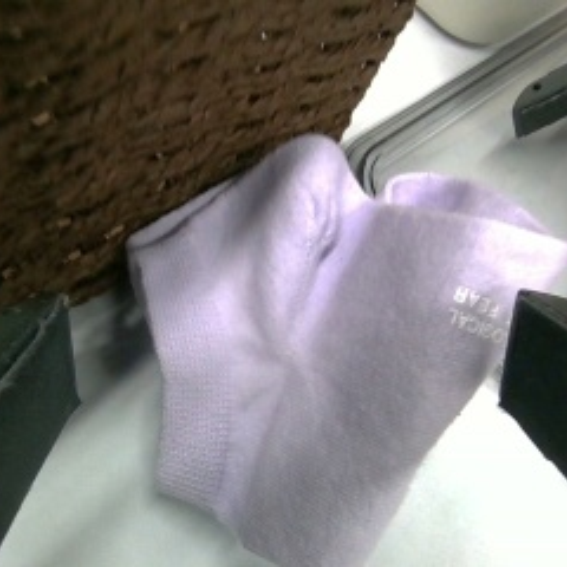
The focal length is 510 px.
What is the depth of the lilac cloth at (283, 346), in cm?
13.4
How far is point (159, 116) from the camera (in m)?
0.105
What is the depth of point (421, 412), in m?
0.097
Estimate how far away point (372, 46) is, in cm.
15.0
